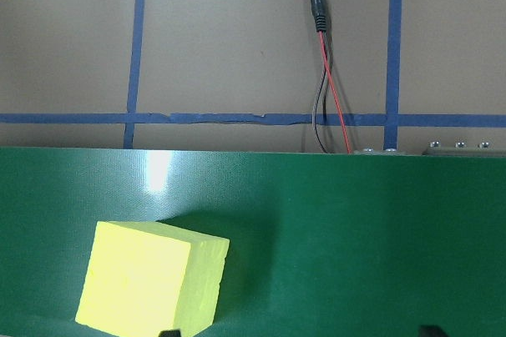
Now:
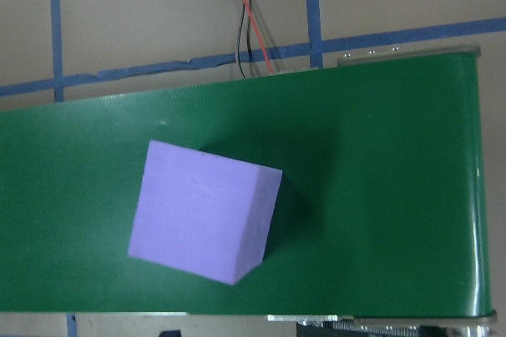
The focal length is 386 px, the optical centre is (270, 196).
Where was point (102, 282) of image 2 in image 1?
hidden
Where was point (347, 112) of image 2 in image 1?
[432, 201]
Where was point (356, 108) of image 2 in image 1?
[442, 199]
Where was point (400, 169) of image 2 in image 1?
[480, 265]
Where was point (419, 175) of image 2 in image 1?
[499, 274]
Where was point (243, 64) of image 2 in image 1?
[318, 126]
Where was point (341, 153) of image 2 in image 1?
[421, 240]
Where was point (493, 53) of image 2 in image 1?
out of view
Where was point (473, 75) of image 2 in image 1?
out of view
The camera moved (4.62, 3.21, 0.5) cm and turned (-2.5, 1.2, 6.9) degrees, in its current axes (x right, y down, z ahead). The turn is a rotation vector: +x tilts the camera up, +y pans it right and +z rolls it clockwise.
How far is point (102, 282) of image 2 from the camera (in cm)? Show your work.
Same point in image 1: hidden, so can't triangulate
Estimated depth ≈ 26.7 cm
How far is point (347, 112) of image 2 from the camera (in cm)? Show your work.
Same point in image 1: (432, 201)
Lens distortion: small
With the camera's turn undone = (432, 201) rotated by (2.5, -1.2, -6.9) degrees = (421, 165)
Shift in x = 421 − 347 = 74 px
Pixels from centre = 421 − 270 = 151 px
Depth = (focal length × move right − pixels from centre × move ahead) ÷ shift = (386 × 4.62 − 151 × 0.5) ÷ 74 = (1783.32 − 75.5) ÷ 74 = 1707.82 ÷ 74 = 23.1 cm
